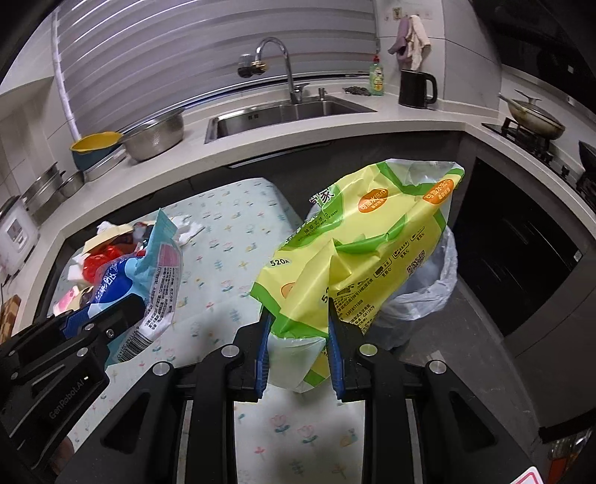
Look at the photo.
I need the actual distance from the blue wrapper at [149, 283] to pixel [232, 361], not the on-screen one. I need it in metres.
0.088 meters
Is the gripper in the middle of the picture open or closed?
It is partly open, with the yellow and green packet between its jaws.
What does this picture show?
A kitchen with a curved pale countertop, a sink and a stove, seen from behind black gripper jaws near a cloth-covered table, with a yellow and green plastic packet in front.
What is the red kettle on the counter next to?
The kettle is black, and it's near a dish soap bottle.
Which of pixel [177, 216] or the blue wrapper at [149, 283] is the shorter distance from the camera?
the blue wrapper at [149, 283]
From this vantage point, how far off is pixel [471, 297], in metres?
0.938 meters
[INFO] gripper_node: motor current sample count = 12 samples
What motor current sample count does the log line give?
The log line gives a count of 12 samples.
